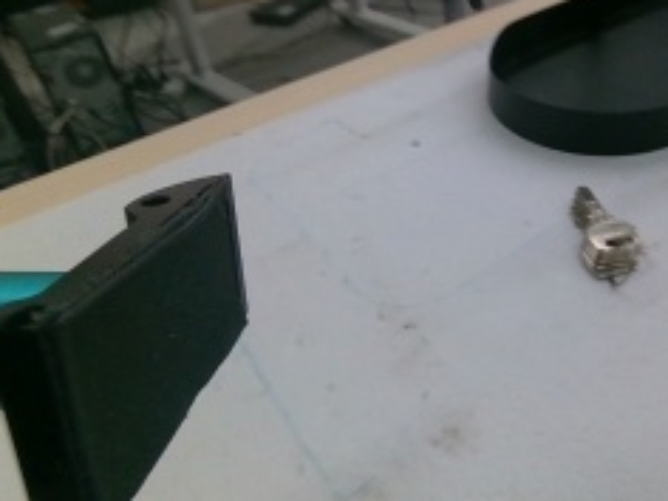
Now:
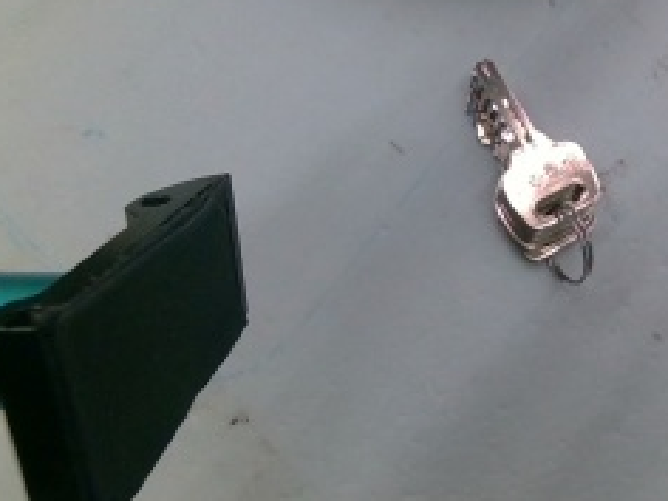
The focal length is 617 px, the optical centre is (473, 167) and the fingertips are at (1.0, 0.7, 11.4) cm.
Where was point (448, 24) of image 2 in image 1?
[564, 179]
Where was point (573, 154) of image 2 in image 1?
[628, 225]
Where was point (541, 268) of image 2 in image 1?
[604, 282]
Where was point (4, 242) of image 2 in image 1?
[295, 234]
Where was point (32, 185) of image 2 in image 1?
[318, 213]
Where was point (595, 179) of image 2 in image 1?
[640, 236]
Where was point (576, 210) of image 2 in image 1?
[629, 248]
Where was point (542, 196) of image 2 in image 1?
[609, 236]
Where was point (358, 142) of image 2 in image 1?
[505, 219]
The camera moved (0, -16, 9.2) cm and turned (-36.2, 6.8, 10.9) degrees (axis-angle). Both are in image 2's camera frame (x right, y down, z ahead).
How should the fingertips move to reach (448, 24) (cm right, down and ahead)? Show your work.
Same point in image 1: (564, 179)
Lens distortion: small
With the camera's turn undone = (564, 179) rotated by (36.2, -6.8, -10.9) degrees = (457, -277)
Parallax in y = -277 − 24 = -301 px
Pixels from centre = -277 − 167 = -444 px
Depth = (focal length × move down − pixels from centre × move ahead) / parallax = (617 × (-16) − (-444) × 9.2) / (-301) = (-9872 − (-4084.8)) / (-301) = -5787.2 / (-301) = 19.2 cm
Right of the camera = (x − centre x) × depth / focal length = (448 − 473) × 19.2 / 617 = -0.8 cm
Down from the camera = (y − centre y) × depth / focal length = (24 − 167) × 19.2 / 617 = -4.4 cm
Offset = (right, down, depth) − fingertips = (-0.8, -4.4, 19.2) − (1.0, 0.7, 11.4) = (-1.8, -5.1, 7.8) cm
Between the fingers? no
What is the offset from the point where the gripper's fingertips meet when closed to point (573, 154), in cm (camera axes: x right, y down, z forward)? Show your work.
Same point in image 1: (628, 225)
Lens distortion: small
With the camera's turn undone = (628, 225) rotated by (36.2, -6.8, -10.9) degrees = (537, -226)
Parallax in y = -226 − 154 = -380 px
Pixels from centre = -226 − 167 = -393 px
Depth = (focal length × move down − pixels from centre × move ahead) / parallax = (617 × (-16) − (-393) × 9.2) / (-380) = (-9872 − (-3615.6)) / (-380) = -6256.4 / (-380) = 16.5 cm
Right of the camera = (x − centre x) × depth / focal length = (573 − 473) × 16.5 / 617 = 2.7 cm
Down from the camera = (y − centre y) × depth / focal length = (154 − 167) × 16.5 / 617 = -0.3 cm
Offset = (right, down, depth) − fingertips = (2.7, -0.3, 16.5) − (1.0, 0.7, 11.4) = (1.7, -1.0, 5.1) cm
Between the fingers? no
